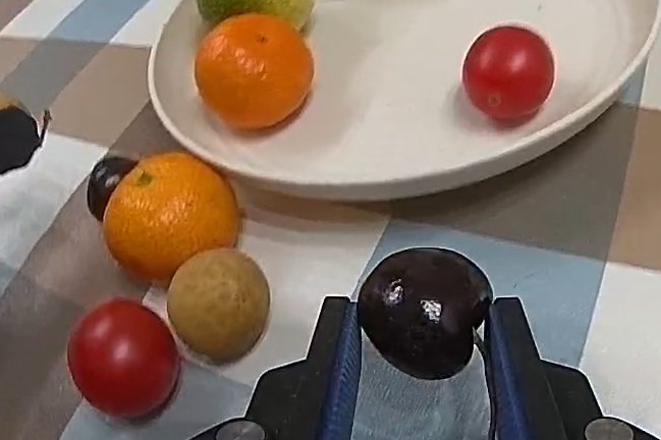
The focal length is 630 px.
**To bring the red tomato @ [511, 61] to the cream plate @ [387, 120], is the motion to the right or to the left in the image?**
Left.

**Which vertical direction in the frame gets the cream plate @ [387, 120] over to the dark cherry @ [421, 305]?**
Down.

**As the frame is displayed, does the red tomato @ [511, 61] sit down or up from the dark cherry @ [421, 305]?**
Up.

**Is the dark cherry @ [421, 305] over 0.05 m wide?**
No.

